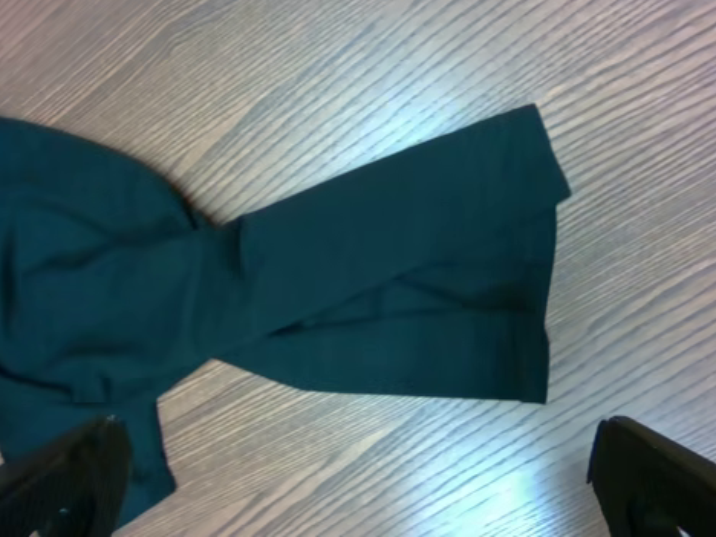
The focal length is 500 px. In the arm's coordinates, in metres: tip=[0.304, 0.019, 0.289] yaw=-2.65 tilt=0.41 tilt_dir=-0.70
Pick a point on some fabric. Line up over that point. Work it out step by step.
Fabric: pixel (366, 289)
Where the gripper would land: (421, 287)
Offset right in the image ≈ -0.044 m
Offset up in the image ≈ -0.004 m
Image right, in the arm's axes = (cos(yaw), sin(yaw)) = (cos(-2.65), sin(-2.65)) = (-0.882, -0.472)
Image up, in the arm's axes = (-sin(yaw), cos(yaw)) = (0.472, -0.882)
Move = offset right · image right + offset up · image up = -0.044 · (-0.882, -0.472) + (-0.004) · (0.472, -0.882) = (0.037, 0.024) m
Goal = tip + move = (0.304, 0.019) + (0.037, 0.024) = (0.341, 0.043) m
Length of the move = √(0.037² + 0.024²) = 0.044 m
Lined up before the move (within 0.02 m)? 0.044 ≥ 0.02, so no
